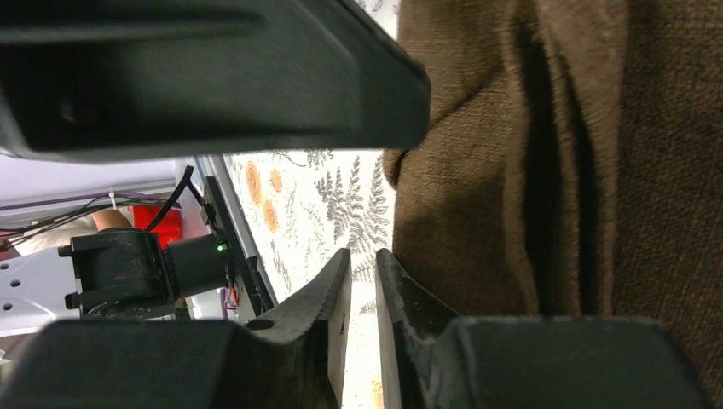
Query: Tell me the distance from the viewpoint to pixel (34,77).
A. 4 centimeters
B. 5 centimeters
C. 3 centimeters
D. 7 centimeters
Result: D
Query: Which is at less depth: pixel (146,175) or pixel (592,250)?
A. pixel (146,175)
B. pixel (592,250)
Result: B
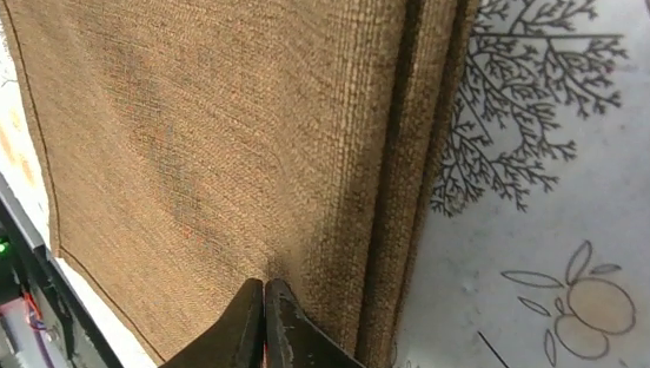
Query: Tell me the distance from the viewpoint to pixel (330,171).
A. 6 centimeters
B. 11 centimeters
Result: B
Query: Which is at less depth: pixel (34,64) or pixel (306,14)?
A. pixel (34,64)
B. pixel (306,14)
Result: B
